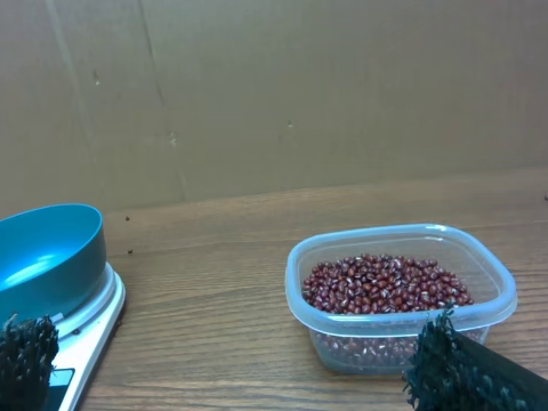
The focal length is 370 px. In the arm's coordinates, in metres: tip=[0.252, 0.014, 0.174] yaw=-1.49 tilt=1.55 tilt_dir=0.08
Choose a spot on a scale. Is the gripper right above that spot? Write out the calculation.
Scale: at (86, 329)
Spot straight below the gripper: below the picture
Offset right in the picture ~ -0.173 m
Offset up in the picture ~ 0.195 m
Picture right, in the arm's axes = (cos(yaw), sin(yaw)) = (cos(-1.49), sin(-1.49)) = (0.081, -0.997)
Picture up, in the arm's axes = (-sin(yaw), cos(yaw)) = (0.997, 0.081)
Move = offset right * picture right + offset up * picture up = -0.173 * (0.081, -0.997) + 0.195 * (0.997, 0.081) = (0.180, 0.188) m
Goal = tip + move = (0.252, 0.014) + (0.180, 0.188) = (0.432, 0.202) m
Distance to move = sqrt(0.180**2 + 0.188**2) = 0.260 m
Lined up (within 0.02 m)? 0.260 >= 0.02, so no
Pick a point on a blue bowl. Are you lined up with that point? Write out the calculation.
Blue bowl: at (22, 268)
Spot straight below the gripper: below the picture
Offset right in the picture ~ -0.274 m
Offset up in the picture ~ 0.278 m
Picture right, in the arm's axes = (cos(yaw), sin(yaw)) = (cos(-1.49), sin(-1.49)) = (0.081, -0.997)
Picture up, in the arm's axes = (-sin(yaw), cos(yaw)) = (0.997, 0.081)
Move = offset right * picture right + offset up * picture up = -0.274 * (0.081, -0.997) + 0.278 * (0.997, 0.081) = (0.255, 0.296) m
Goal = tip + move = (0.252, 0.014) + (0.255, 0.296) = (0.507, 0.310) m
Distance to move = sqrt(0.255**2 + 0.296**2) = 0.391 m
Lined up (within 0.02 m)? 0.391 >= 0.02, so no
